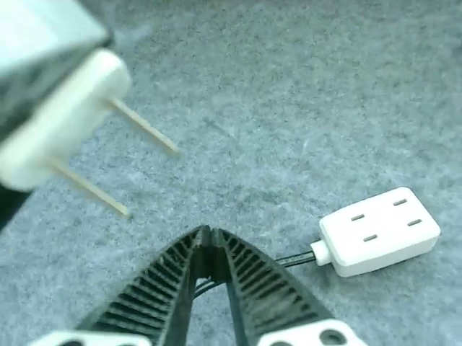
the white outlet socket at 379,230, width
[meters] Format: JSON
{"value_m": 0.033}
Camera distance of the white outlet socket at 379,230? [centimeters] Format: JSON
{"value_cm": 15.3}
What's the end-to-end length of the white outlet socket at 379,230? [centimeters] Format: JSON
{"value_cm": 5.6}
